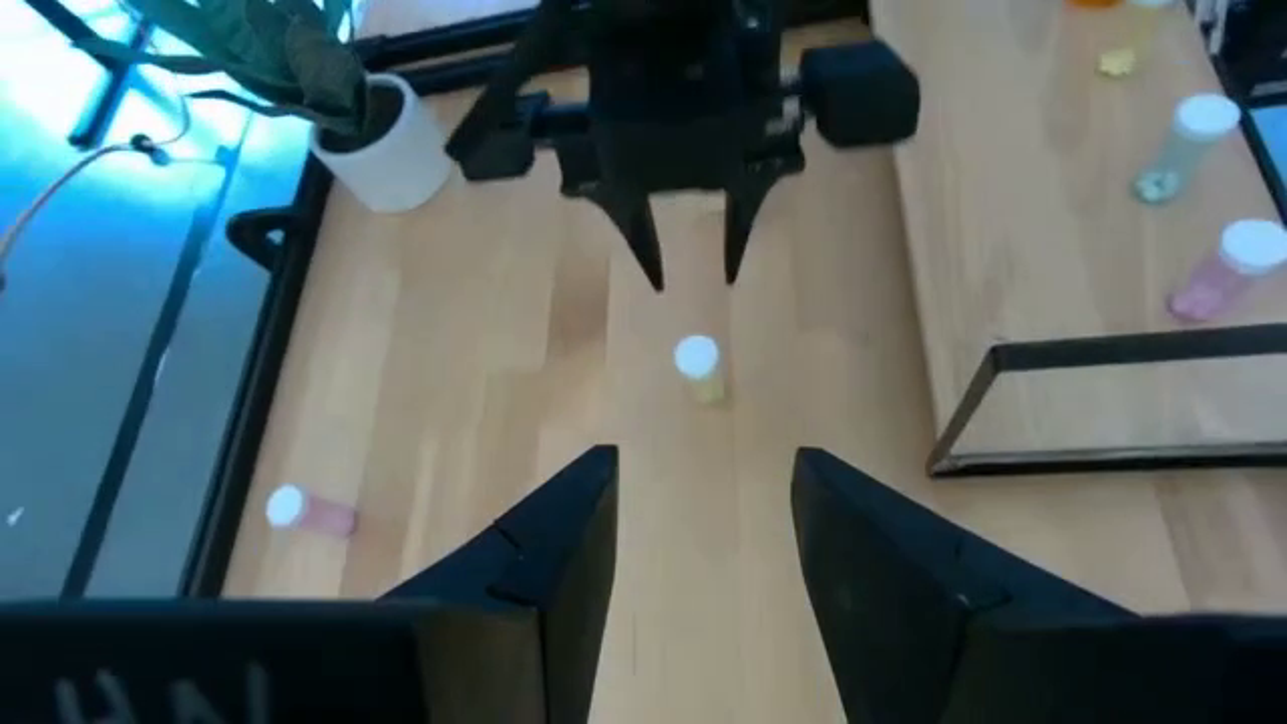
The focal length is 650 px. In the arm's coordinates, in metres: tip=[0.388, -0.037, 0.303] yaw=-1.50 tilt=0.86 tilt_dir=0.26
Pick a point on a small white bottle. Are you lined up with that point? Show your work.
Small white bottle: pixel (1209, 113)
Spot straight below the gripper: (783, 649)
Offset right in the image ≈ 0.248 m
Offset up in the image ≈ 0.240 m
Image right, in the arm's axes = (cos(yaw), sin(yaw)) = (cos(-1.50), sin(-1.50)) = (0.071, -0.997)
Image up, in the arm's axes = (-sin(yaw), cos(yaw)) = (0.997, 0.071)
Move = offset right × image right + offset up × image up = 0.248 × (0.071, -0.997) + 0.240 × (0.997, 0.071) = (0.257, -0.230) m
Target = tip + move = (0.388, -0.037) + (0.257, -0.230) = (0.645, -0.267) m
Length of the move = √(0.257² + (-0.230)²) = 0.345 m
Lined up (within 0.02 m)? 0.345 ≥ 0.02, so no
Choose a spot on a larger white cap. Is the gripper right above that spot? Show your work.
Larger white cap: pixel (694, 350)
Spot straight below the gripper: (783, 649)
Offset right in the image ≈ -0.035 m
Offset up in the image ≈ 0.164 m
Image right, in the arm's axes = (cos(yaw), sin(yaw)) = (cos(-1.50), sin(-1.50)) = (0.071, -0.997)
Image up, in the arm's axes = (-sin(yaw), cos(yaw)) = (0.997, 0.071)
Move = offset right × image right + offset up × image up = -0.035 × (0.071, -0.997) + 0.164 × (0.997, 0.071) = (0.161, 0.047) m
Target = tip + move = (0.388, -0.037) + (0.161, 0.047) = (0.549, 0.010) m
Length of the move = √(0.161² + 0.047²) = 0.168 m
Lined up (within 0.02 m)? 0.168 ≥ 0.02, so no
